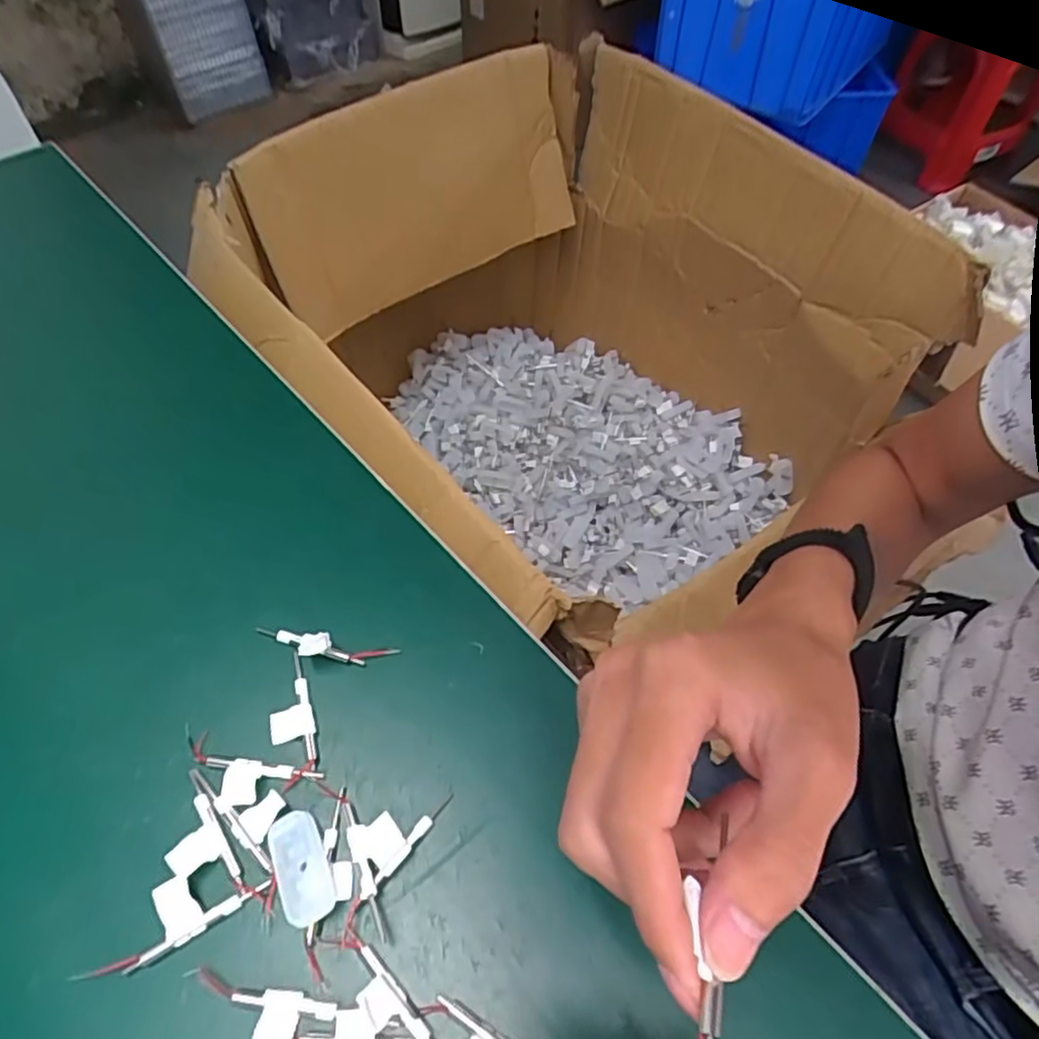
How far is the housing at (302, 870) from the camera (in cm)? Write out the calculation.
Edge pixels: (287, 813), (316, 923)
Actual size ≈ 4.7 cm
Size in the image = √((316 − 287)² + (923 − 813)²) = 114 px
Focal length ≈ 660 px
Depth = focal length × actual size ÷ size in the image = 660 × 4.7 ÷ 114 = 27.2 cm
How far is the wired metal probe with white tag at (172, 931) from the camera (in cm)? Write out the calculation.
Edge pixels: (90, 980), (270, 877)
Actual size ≈ 8.3 cm
Size in the image = √((270 − 90)² + (980 − 877)²) = 207 px
Depth = focal length × actual size ÷ size in the image = 660 × 8.3 ÷ 207 = 26.5 cm
